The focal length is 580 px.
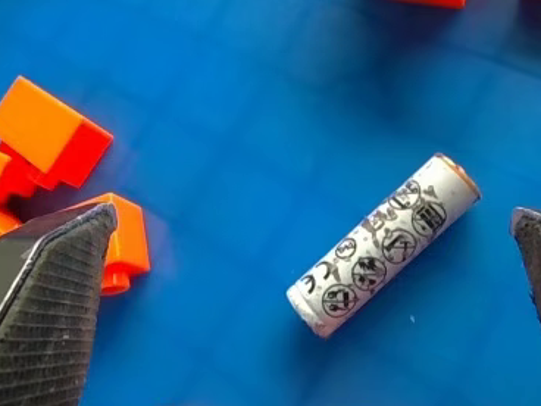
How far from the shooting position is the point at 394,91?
15.7cm

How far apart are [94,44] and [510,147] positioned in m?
0.137

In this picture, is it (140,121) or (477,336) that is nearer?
(477,336)

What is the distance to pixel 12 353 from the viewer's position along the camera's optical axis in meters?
0.065

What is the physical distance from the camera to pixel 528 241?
0.097 meters

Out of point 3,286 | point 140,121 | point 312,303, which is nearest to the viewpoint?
point 3,286

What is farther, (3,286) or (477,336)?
(477,336)

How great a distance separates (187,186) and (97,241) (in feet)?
0.251

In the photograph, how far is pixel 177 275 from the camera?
6.48 inches

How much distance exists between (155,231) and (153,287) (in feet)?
0.053

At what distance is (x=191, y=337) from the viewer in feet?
0.521

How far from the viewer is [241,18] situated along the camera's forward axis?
0.181 m

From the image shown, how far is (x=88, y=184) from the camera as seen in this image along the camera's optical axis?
184 mm

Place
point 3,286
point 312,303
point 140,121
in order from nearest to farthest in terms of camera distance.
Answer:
1. point 3,286
2. point 312,303
3. point 140,121

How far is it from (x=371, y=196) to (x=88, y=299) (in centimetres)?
8.4

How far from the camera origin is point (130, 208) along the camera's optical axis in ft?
0.547

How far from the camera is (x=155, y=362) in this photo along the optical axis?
0.160 meters

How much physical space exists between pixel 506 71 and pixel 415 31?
0.027 m

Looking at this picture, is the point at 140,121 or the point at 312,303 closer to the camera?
the point at 312,303

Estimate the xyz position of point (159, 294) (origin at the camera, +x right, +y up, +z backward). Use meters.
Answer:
(-0.031, -0.026, -0.165)

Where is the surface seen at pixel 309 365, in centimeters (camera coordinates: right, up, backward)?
(1.0, -4.1, -14.7)

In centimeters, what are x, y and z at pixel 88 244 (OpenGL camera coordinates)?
(-2.8, -0.7, -9.1)

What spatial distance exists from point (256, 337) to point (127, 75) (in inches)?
3.74
